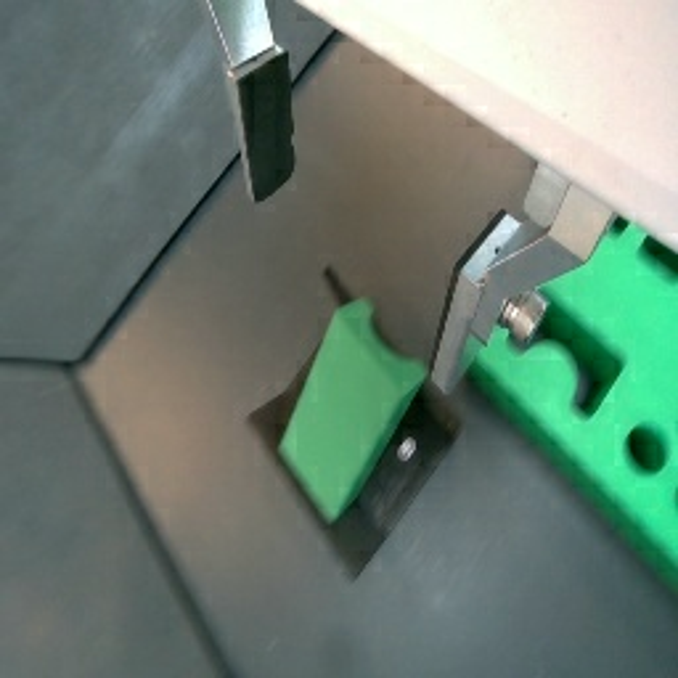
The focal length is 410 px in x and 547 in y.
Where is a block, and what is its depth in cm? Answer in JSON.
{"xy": [356, 393], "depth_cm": 25.8}
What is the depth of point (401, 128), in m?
0.378
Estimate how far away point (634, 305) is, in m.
0.260
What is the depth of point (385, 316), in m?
0.349
